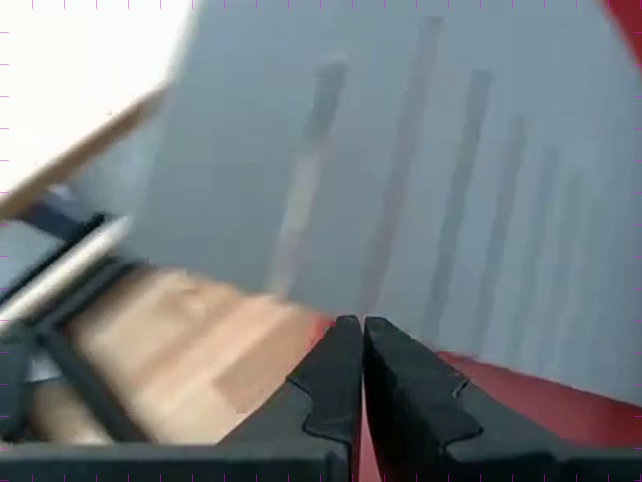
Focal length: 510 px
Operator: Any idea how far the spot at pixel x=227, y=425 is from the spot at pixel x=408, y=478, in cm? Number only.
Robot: 31.0
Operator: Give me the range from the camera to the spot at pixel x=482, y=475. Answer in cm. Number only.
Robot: 4.7
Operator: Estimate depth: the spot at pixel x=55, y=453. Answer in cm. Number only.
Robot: 3.5
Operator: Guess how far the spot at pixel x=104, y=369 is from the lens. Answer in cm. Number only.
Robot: 36.1
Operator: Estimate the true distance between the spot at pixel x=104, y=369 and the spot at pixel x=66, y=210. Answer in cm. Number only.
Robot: 12.9
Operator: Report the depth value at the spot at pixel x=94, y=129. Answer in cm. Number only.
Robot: 35.2
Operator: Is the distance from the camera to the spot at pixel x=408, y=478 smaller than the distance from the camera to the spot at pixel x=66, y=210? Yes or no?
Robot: yes
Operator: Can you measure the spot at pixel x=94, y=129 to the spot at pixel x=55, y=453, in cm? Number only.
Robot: 36.0
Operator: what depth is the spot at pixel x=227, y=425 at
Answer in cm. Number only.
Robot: 35.4
